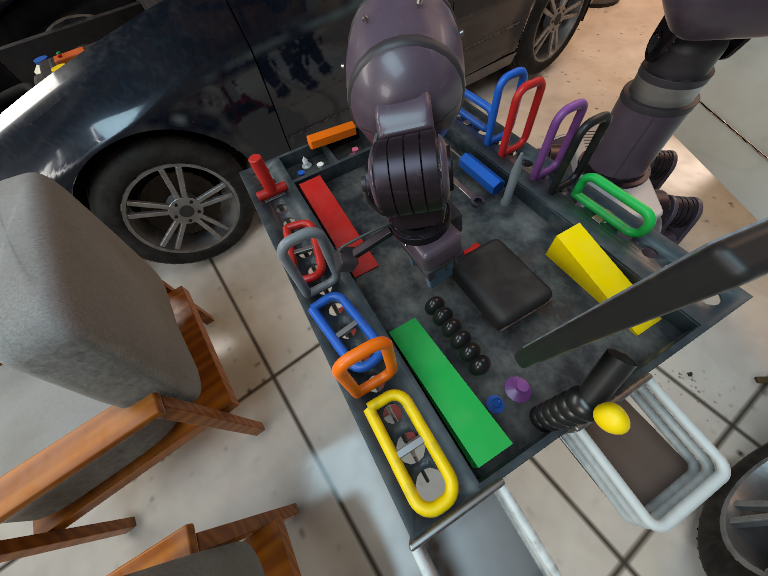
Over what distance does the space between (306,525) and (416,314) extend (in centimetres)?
102.7

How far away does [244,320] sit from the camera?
57.90 inches

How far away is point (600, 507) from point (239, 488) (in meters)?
1.248

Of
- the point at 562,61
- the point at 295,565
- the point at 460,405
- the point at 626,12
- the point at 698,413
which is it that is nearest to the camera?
the point at 460,405

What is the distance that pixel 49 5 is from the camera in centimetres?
181.4

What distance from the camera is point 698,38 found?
0.570 meters

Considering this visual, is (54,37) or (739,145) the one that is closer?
(739,145)

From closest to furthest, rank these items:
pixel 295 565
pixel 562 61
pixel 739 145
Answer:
pixel 295 565
pixel 739 145
pixel 562 61

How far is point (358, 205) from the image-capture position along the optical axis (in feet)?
1.864

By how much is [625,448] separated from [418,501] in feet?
0.825

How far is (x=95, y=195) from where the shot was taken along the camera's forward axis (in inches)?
46.26

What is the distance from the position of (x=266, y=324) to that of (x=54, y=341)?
3.105ft

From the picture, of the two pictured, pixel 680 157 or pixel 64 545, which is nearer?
pixel 64 545

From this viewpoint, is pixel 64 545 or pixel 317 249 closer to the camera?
pixel 317 249

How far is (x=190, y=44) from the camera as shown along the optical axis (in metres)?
1.066

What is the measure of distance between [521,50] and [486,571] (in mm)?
2725

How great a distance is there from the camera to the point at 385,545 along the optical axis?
0.985 metres

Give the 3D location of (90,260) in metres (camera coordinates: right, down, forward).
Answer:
(-0.659, -0.062, 0.674)

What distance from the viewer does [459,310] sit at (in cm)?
43.8

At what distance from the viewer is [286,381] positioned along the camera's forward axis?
4.251ft

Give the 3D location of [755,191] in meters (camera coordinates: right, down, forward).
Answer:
(1.423, -0.370, 1.149)

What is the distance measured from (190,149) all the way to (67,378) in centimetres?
104.3

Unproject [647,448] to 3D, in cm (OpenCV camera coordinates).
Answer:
(30.2, 18.4, 34.4)
